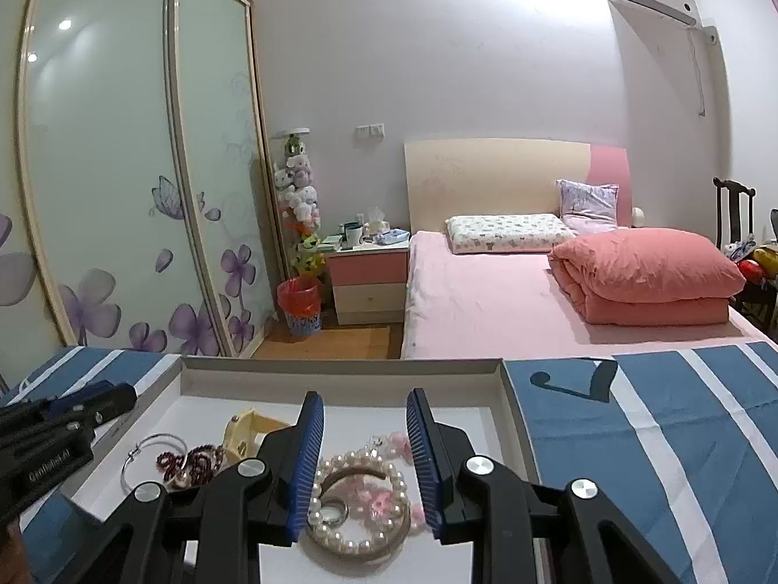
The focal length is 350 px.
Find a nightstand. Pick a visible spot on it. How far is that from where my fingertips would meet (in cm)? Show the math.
Where the fingertips would meet: pixel (368, 409), depth ≈ 12.9 cm
Nightstand: pixel (367, 273), depth ≈ 195.0 cm
Ahead = object depth − fingertip depth = 195.0 − 12.9 = 182.1 cm
Right of the fingertips ≈ 1.0 cm
Down from the fingertips ≈ -25.3 cm
Distance = √(ahead² + right² + down²) = √(182.1² + 1.0² + (-25.3)²) = 183.9 cm
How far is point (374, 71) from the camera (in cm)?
177.2
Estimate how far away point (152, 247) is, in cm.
118.5
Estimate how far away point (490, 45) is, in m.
1.58
